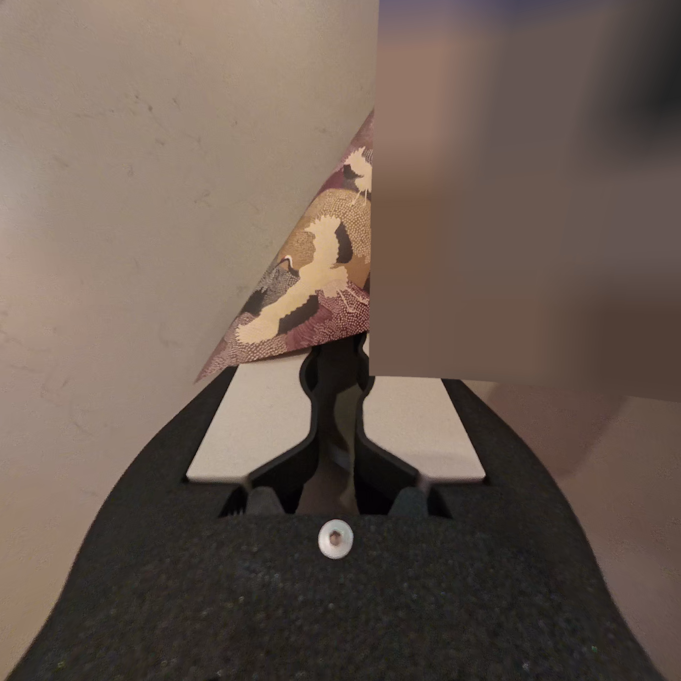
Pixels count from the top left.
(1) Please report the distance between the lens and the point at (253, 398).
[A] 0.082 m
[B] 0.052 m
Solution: A
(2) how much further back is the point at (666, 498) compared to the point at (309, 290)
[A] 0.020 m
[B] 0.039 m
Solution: B
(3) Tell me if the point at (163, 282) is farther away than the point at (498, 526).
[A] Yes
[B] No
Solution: A
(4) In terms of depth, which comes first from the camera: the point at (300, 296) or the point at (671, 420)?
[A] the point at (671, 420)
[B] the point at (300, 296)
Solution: B
